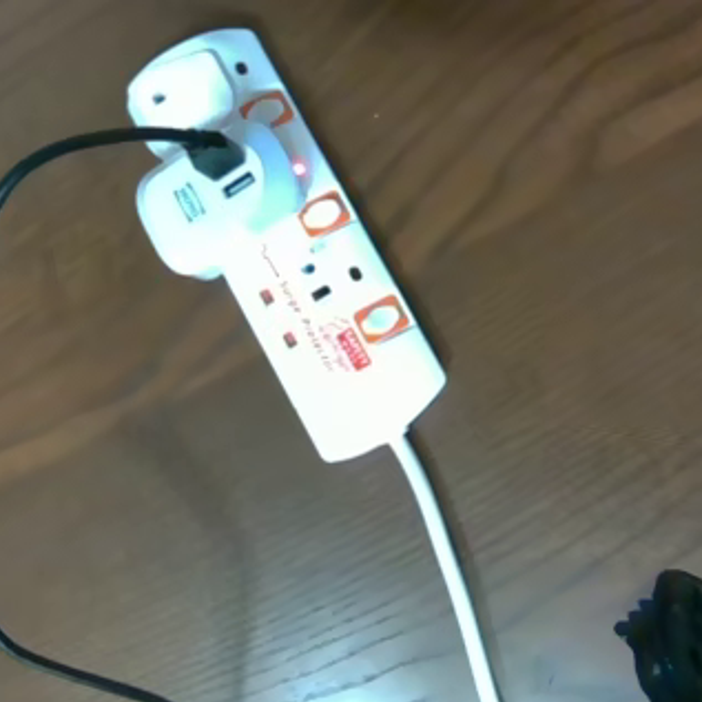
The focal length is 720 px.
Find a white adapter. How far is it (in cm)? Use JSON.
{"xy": [253, 224], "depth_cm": 30.0}
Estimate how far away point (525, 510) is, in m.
0.324
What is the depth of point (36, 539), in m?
0.385
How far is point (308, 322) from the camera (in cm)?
32.0
